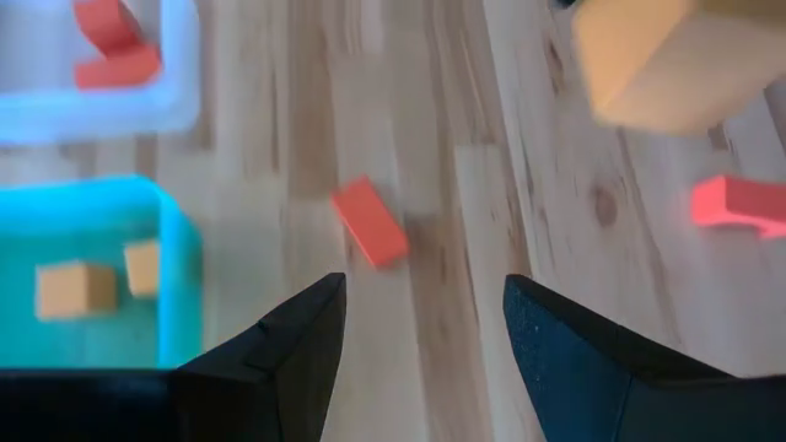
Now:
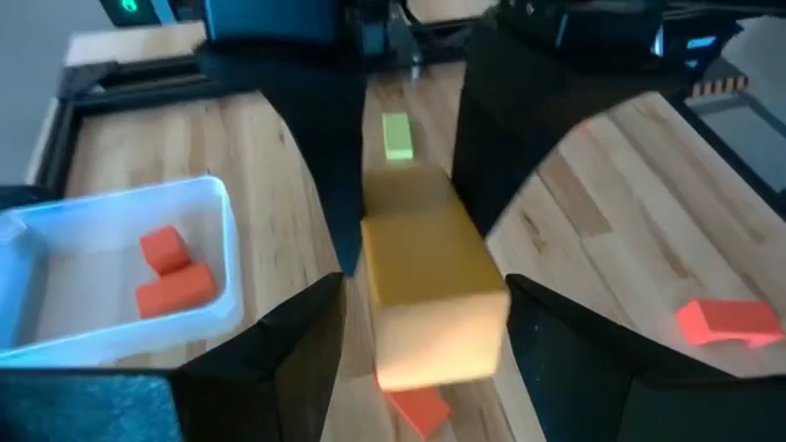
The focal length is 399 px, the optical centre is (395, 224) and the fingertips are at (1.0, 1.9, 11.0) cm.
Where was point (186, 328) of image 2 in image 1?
[136, 116]
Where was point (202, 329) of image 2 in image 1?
[153, 120]
